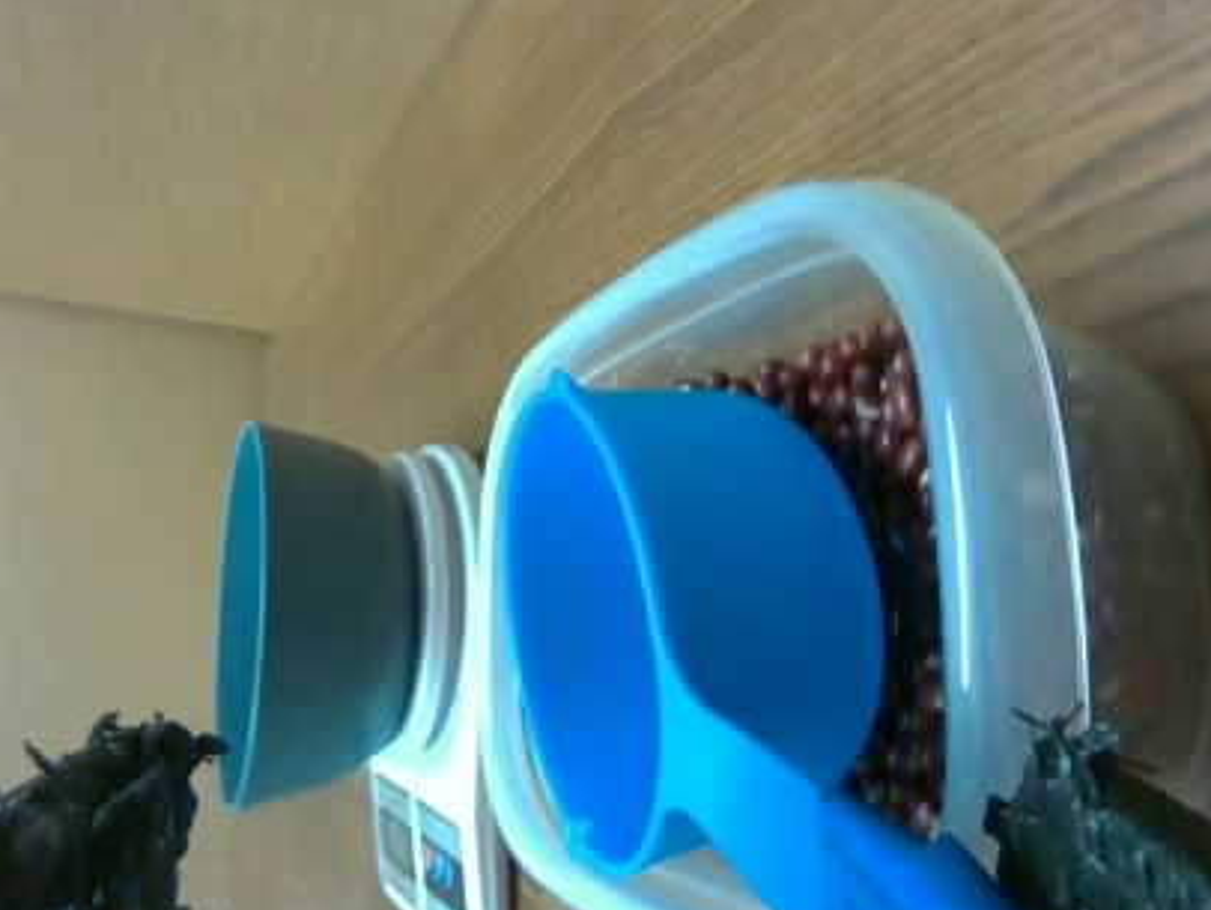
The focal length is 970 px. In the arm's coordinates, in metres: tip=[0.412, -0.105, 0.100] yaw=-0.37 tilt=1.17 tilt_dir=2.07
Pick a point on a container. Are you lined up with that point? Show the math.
Container: at (1078, 550)
Spot straight below the gripper: (1190, 736)
Error right in the picture ≈ 0.021 m (measured parallel to the ground, though from here the point appears left of the landing spot)
Error up in the picture ≈ 0.024 m
Picture right, in the arm's axes = (cos(yaw), sin(yaw)) = (cos(-0.37), sin(-0.37)) = (0.932, -0.362)
Picture up, in the arm's axes = (-sin(yaw), cos(yaw)) = (0.362, 0.932)
Move = error right × picture right + error up × picture up = 0.021 × (0.932, -0.362) + 0.024 × (0.362, 0.932) = (0.028, 0.015) m
Goal = tip + move = (0.412, -0.105) + (0.028, 0.015) = (0.440, -0.090) m
Length of the move = √(0.028² + 0.015²) = 0.032 m
Lined up (within 0.02 m)? 0.032 ≥ 0.02, so no
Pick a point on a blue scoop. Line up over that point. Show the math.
Blue scoop: at (693, 601)
Spot straight below the gripper: (1190, 736)
Error right in the picture ≈ -0.038 m
Error up in the picture ≈ 0.020 m
Picture right, in the arm's axes = (cos(yaw), sin(yaw)) = (cos(-0.37), sin(-0.37)) = (0.932, -0.362)
Picture up, in the arm's axes = (-sin(yaw), cos(yaw)) = (0.362, 0.932)
Move = error right × picture right + error up × picture up = -0.038 × (0.932, -0.362) + 0.020 × (0.362, 0.932) = (-0.028, 0.032) m
Goal = tip + move = (0.412, -0.105) + (-0.028, 0.032) = (0.384, -0.073) m
Length of the move = √((-0.028)² + 0.032²) = 0.043 m
Lined up before the move (within 0.02 m)? 0.043 ≥ 0.02, so no
